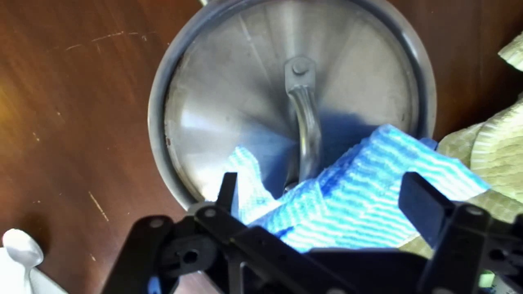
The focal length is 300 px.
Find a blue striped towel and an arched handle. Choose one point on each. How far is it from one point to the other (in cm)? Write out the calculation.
Blue striped towel: pixel (359, 200), depth ~ 16.3 cm
Arched handle: pixel (307, 122), depth ~ 16.7 cm
Gap in the image plane ~ 5.1 cm
Depth gap = 16.7 - 16.3 = 0.4 cm
Distance = sqrt(gap in the image plane**2 + depth gap**2) = sqrt(5.1**2 + 0.4**2) = 5.1 cm
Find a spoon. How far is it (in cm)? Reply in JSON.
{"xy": [24, 250], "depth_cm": 30.1}
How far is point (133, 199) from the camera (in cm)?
30.1
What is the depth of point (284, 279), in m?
0.075
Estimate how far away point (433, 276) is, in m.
0.074
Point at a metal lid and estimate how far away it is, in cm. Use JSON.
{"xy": [229, 77], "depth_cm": 18.5}
